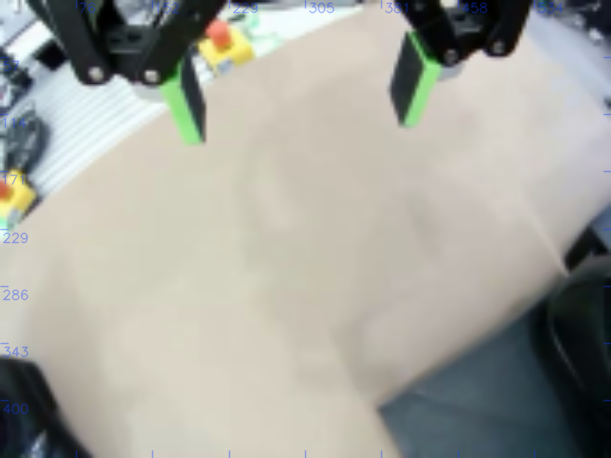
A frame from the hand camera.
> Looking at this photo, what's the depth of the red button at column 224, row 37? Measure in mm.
494 mm
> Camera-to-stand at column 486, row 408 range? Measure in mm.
182 mm
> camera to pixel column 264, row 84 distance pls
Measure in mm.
372 mm
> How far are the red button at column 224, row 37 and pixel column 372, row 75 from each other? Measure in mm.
278 mm
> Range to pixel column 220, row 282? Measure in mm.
304 mm
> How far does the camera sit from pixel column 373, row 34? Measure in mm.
383 mm
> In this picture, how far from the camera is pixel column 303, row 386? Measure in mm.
266 mm
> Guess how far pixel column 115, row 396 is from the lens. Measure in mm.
276 mm
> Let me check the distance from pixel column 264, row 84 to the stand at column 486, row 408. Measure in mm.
376 mm
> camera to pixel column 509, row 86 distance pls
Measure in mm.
339 mm
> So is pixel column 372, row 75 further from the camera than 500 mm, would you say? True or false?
False
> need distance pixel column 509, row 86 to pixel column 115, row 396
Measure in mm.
547 mm
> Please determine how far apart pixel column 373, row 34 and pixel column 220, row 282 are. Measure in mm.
341 mm
